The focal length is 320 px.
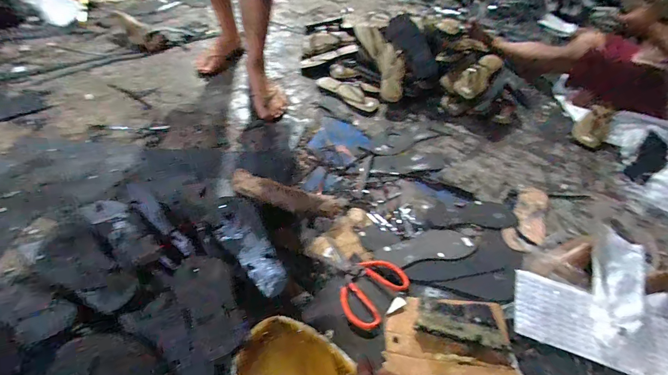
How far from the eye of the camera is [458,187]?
86.6cm

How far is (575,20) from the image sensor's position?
189.8cm

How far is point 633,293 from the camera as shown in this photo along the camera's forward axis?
0.613 metres

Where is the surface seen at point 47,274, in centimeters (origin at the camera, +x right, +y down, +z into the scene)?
(-48.5, 14.7, 54.4)

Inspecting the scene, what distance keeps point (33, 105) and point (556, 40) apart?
7.372 ft

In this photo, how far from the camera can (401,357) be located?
53.6cm

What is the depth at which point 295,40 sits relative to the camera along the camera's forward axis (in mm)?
1394

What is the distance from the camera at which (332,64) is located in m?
1.179

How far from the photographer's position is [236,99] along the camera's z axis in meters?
1.021

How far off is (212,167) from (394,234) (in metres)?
0.488

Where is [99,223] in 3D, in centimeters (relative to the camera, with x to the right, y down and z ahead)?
(-44.0, 6.7, 60.1)

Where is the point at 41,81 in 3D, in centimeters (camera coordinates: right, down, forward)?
(-90.3, -32.8, 99.2)

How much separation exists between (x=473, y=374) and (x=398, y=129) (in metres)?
0.679

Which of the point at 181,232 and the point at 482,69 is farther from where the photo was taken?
the point at 482,69

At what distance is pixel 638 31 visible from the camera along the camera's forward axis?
3.295 ft

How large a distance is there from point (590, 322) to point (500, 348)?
0.610ft

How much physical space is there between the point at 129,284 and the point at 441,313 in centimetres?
55.1

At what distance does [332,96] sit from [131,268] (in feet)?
2.543

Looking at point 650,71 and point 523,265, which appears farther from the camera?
point 650,71

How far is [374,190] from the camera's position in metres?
0.829

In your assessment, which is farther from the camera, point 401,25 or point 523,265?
point 401,25

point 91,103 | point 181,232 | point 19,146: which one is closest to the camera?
point 181,232

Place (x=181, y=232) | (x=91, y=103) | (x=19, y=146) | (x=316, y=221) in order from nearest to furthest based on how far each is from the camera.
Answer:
(x=181, y=232)
(x=316, y=221)
(x=19, y=146)
(x=91, y=103)
